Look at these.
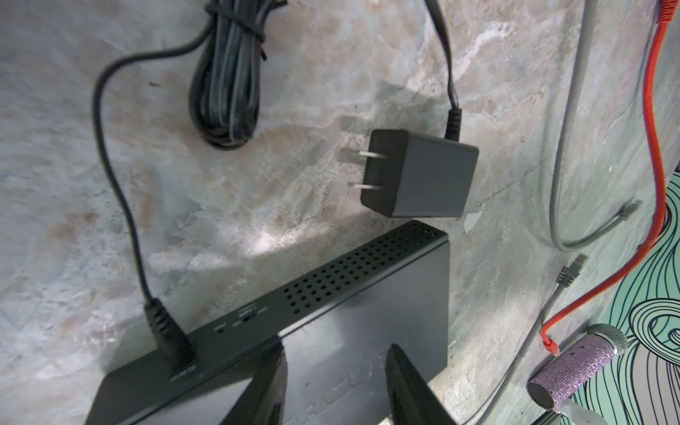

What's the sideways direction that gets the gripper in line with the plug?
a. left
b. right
a
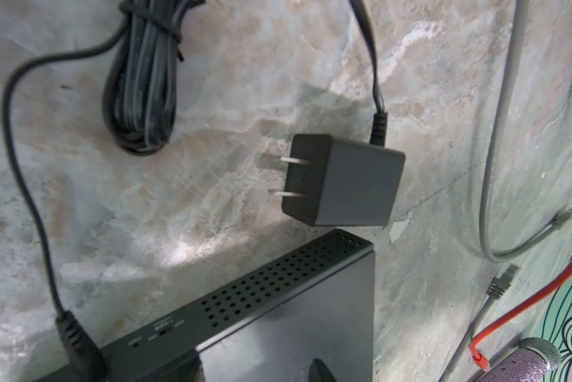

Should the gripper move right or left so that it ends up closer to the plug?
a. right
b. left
b
